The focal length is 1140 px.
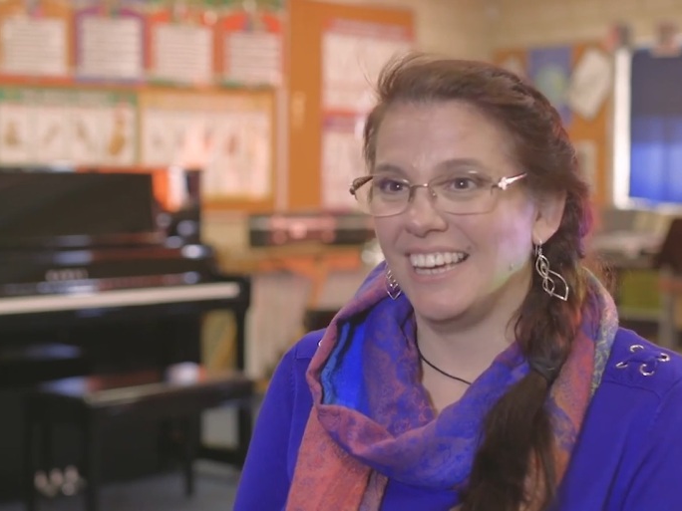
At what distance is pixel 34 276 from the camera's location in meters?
3.82

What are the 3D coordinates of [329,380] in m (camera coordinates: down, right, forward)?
(0.15, -0.01, 1.41)

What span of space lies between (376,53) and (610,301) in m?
5.27

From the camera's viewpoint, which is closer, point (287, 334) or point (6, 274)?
point (6, 274)

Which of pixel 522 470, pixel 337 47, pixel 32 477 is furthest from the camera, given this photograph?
pixel 337 47

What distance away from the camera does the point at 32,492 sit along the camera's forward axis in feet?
12.2

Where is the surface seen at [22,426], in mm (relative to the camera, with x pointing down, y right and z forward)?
(615, -1143, 4087)

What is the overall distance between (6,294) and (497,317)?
2.65 m

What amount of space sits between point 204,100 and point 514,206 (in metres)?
4.67

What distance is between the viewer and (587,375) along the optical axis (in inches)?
50.4

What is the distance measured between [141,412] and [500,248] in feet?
8.44

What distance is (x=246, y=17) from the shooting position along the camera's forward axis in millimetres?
5896

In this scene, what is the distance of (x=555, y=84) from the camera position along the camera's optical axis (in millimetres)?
6796

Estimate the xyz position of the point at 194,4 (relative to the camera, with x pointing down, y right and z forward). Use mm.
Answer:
(-1265, -735, 5742)

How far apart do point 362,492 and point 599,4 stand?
5.72m

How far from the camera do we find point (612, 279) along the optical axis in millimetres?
1522

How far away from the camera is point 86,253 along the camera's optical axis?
13.2 ft

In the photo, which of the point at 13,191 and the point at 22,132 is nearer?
the point at 13,191

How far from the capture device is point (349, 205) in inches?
256

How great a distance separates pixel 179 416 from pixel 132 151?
192cm

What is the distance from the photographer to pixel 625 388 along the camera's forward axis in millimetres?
1278

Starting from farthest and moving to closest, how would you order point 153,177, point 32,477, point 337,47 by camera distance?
point 337,47, point 153,177, point 32,477

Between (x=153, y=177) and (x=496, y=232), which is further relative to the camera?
(x=153, y=177)
